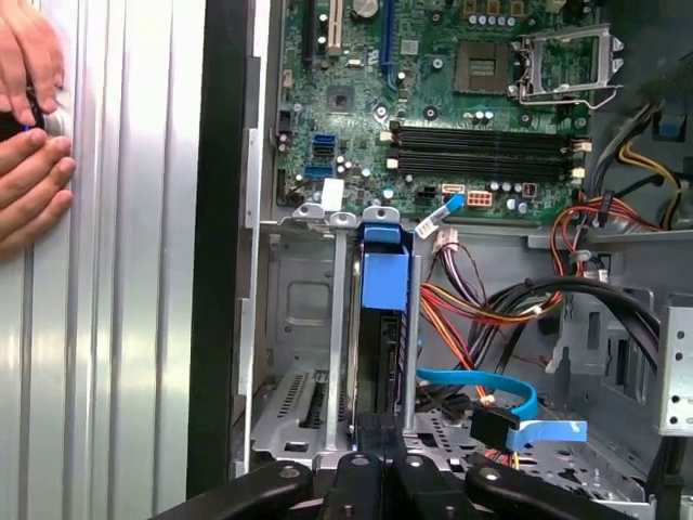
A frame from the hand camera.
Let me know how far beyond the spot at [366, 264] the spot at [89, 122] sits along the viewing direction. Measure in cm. 15.6 cm
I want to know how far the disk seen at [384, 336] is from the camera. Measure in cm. 20.9 cm
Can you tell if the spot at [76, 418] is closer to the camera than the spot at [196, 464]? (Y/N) N
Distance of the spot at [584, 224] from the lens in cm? 32.5 cm
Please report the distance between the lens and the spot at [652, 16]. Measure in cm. 28.1 cm
